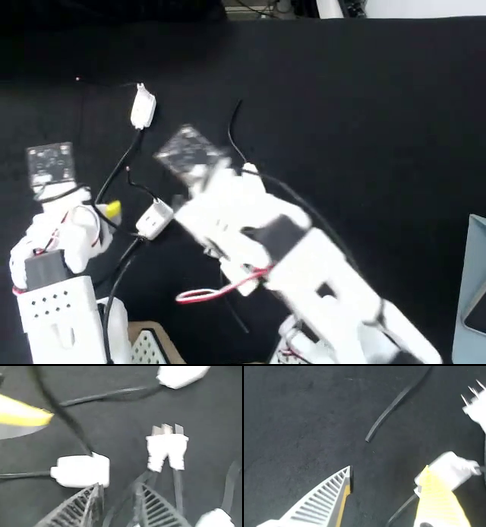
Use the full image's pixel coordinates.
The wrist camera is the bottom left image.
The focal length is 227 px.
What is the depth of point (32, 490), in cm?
23.6
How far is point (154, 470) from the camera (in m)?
0.25
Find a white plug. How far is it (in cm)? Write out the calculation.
Pixel: (166, 445)
Opposite edges: (147, 448), (186, 447)
Size in pixels = √((186 − 147)² + (448 − 447)²) = 39 px
Physical size ≈ 4.4 cm
Distance = focal length × physical size ÷ size in pixels = 227 × 4.4 ÷ 39 = 25.6 cm
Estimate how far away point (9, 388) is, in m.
0.27
